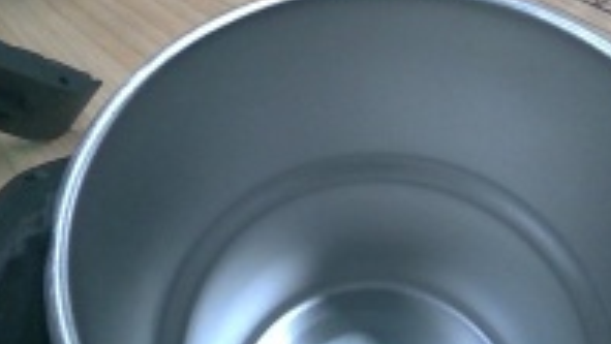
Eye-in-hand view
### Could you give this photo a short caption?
Looking into an empty metal container

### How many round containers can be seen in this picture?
There is one round container.

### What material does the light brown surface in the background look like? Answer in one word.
Wood

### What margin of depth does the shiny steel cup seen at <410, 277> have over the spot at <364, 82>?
roughly 2.2 cm

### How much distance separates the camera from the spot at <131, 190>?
roughly 8.6 cm

